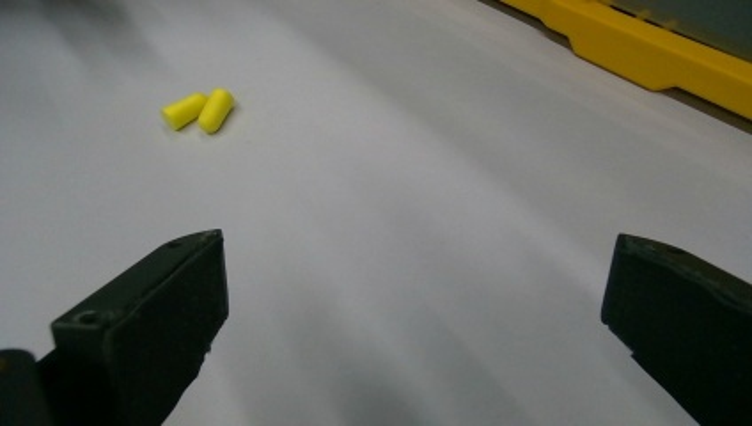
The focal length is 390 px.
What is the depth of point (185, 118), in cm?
20.4
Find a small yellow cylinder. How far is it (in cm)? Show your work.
Pixel: (220, 102)
Endpoints: (203, 128), (228, 91)
Span in pixels = sqrt((228 - 203)^2 + (128 - 91)^2) = 45 px
True span ≈ 2.5 cm
Distance from the camera = focal length * true span / span in pixels = 390 * 2.5 / 45 = 21.7 cm
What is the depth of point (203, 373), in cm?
13.5
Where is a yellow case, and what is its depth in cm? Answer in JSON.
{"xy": [651, 55], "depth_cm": 20.1}
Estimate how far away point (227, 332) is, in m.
0.143
